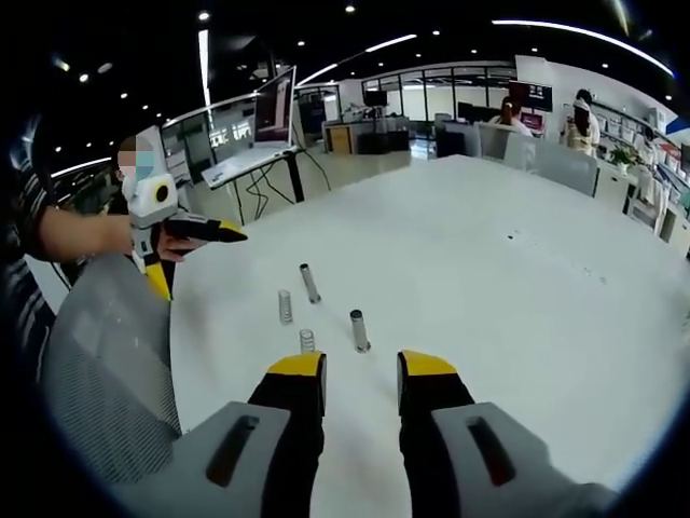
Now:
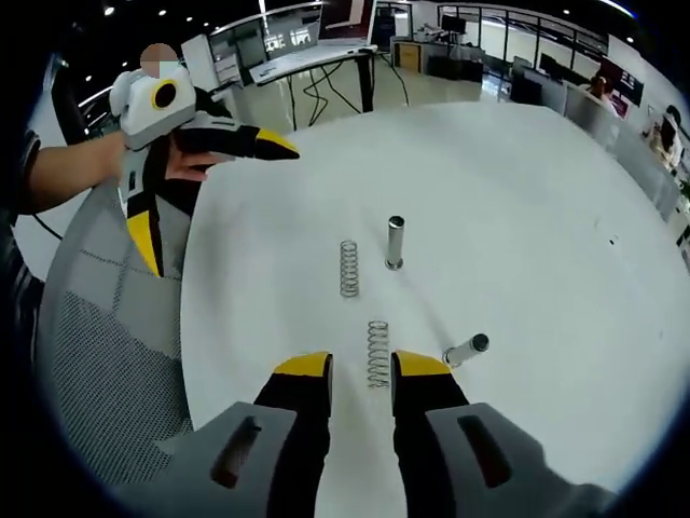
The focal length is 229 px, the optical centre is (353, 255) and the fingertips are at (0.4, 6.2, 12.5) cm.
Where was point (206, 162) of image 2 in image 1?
[184, 247]
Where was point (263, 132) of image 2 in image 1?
[223, 223]
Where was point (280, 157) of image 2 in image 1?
[236, 239]
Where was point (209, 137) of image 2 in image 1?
[188, 227]
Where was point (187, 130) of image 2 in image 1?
[173, 220]
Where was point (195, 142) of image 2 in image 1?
[178, 231]
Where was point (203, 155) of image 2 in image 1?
[183, 241]
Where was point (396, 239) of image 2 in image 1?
[308, 279]
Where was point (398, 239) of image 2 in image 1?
[310, 279]
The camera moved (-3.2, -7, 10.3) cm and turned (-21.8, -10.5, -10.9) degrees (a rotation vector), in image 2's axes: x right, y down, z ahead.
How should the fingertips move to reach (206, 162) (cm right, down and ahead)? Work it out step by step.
In image 1: (184, 247)
Lens distortion: too large to triangulate
Depth by eye ≈ 19.9 cm
Right of the camera ≈ -16.3 cm
Down from the camera ≈ -10.3 cm
Offset = (right, down, depth) − fingertips = (-16.3, -10.3, 19.9) − (0.4, 6.2, 12.5) = (-16.7, -16.5, 7.4) cm
Between the fingers? no
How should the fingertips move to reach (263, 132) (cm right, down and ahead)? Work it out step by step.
In image 1: (223, 223)
Lens distortion: too large to triangulate
Depth by eye ≈ 18.5 cm
Right of the camera ≈ -8.7 cm
Down from the camera ≈ -11.9 cm
Offset = (right, down, depth) − fingertips = (-8.7, -11.9, 18.5) − (0.4, 6.2, 12.5) = (-9.1, -18.1, 6.0) cm
Between the fingers? no
